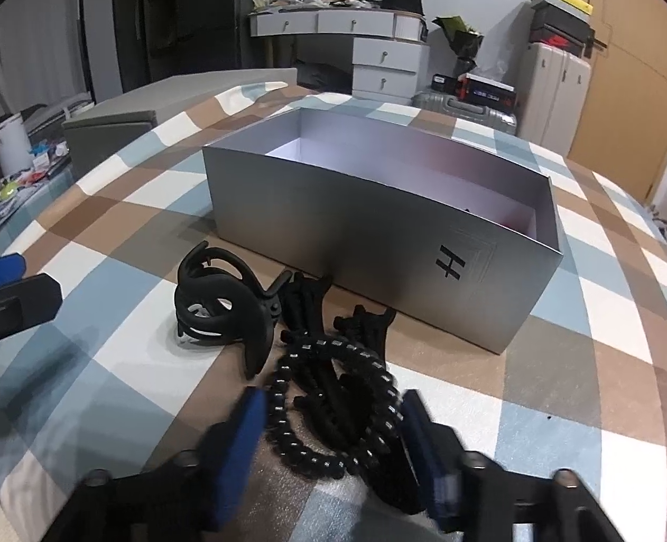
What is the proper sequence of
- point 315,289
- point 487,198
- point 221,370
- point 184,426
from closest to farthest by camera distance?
1. point 184,426
2. point 221,370
3. point 315,289
4. point 487,198

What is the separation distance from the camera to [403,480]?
0.302 ft

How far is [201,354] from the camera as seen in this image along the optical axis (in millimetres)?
138

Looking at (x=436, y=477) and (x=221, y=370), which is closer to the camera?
(x=436, y=477)

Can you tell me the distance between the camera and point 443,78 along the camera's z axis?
4.206ft

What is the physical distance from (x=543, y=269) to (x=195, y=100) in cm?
48.3

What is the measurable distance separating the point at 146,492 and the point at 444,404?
0.12m

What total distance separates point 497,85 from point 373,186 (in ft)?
4.59

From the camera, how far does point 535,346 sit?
0.482 ft

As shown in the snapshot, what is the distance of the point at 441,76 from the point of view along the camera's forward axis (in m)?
1.29

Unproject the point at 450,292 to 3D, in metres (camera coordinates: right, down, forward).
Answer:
(0.052, 0.009, 0.138)

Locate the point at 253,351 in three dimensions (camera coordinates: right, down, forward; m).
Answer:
(-0.031, 0.031, 0.122)

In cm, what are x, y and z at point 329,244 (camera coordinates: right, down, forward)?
(-0.2, -1.3, 15.8)

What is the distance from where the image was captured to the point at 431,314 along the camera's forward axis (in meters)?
0.15

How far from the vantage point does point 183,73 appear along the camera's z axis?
1.77 metres

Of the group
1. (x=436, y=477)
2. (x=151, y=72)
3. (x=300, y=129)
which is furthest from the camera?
(x=151, y=72)

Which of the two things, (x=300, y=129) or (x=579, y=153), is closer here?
(x=300, y=129)

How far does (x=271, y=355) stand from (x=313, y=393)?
3.1cm

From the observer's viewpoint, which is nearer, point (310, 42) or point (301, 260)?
point (301, 260)

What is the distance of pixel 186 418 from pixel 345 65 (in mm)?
2196

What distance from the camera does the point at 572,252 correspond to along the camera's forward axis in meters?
0.22

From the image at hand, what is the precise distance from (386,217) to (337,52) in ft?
7.07

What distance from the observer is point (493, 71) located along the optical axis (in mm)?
1296
